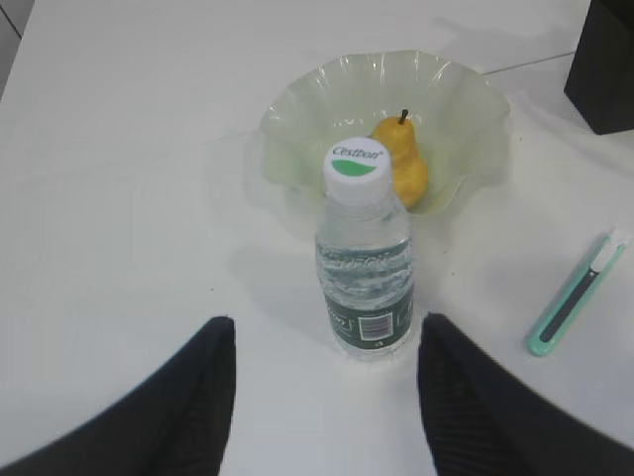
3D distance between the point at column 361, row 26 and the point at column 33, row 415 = 54.7 centimeters
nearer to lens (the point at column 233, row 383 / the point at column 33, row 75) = The point at column 233, row 383
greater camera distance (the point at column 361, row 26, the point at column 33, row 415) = The point at column 361, row 26
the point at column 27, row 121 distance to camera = 59.5 centimeters
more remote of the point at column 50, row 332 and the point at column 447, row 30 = The point at column 447, row 30
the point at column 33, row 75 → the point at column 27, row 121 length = 10.3 centimeters
